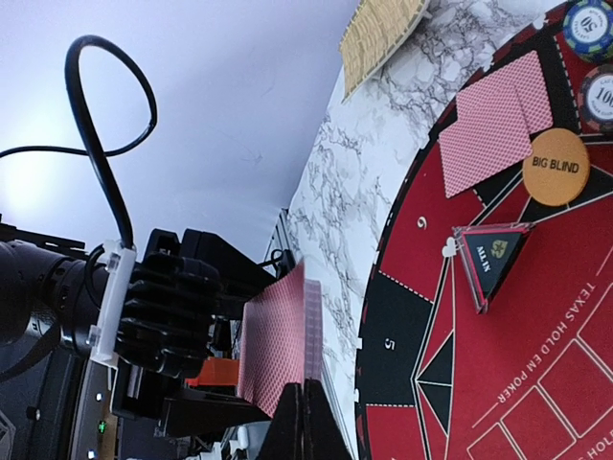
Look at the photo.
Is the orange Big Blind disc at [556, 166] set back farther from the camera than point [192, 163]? no
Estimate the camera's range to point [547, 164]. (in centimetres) about 16.1 cm
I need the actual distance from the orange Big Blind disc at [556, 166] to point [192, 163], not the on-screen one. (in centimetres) about 58.9 cm
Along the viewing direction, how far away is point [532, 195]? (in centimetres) about 17.1 cm
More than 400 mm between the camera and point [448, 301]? no
